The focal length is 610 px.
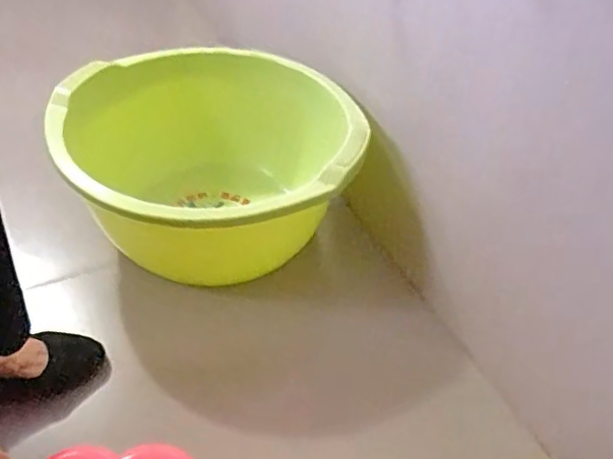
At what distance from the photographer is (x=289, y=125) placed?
95.8 centimetres

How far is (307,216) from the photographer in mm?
760

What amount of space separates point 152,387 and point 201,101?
481 mm

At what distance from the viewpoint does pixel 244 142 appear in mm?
994

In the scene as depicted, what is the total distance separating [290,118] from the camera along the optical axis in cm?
95.5

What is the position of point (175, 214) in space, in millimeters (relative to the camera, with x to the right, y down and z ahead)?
(-143, -16, 665)

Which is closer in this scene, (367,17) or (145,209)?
(145,209)

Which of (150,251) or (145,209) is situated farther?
(150,251)

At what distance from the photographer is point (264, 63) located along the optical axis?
953 mm

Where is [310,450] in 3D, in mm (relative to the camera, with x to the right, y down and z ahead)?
(4, 239, 657)

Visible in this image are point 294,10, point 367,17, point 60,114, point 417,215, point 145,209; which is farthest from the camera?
point 294,10

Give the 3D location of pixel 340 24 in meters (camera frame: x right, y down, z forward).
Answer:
(0.067, -0.411, 1.225)

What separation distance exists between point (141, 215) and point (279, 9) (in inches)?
32.62

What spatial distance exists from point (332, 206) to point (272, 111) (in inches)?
7.13

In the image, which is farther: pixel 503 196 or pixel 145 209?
pixel 503 196

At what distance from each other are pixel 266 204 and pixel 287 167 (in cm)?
30.7

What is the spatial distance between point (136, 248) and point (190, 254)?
9.9 centimetres

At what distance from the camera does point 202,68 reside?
3.229 feet

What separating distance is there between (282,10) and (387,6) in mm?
302

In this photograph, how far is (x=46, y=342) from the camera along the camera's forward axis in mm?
713

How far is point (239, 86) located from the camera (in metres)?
0.973

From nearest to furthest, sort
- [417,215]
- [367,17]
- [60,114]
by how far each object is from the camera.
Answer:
[60,114] → [417,215] → [367,17]

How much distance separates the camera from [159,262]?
86.5 cm
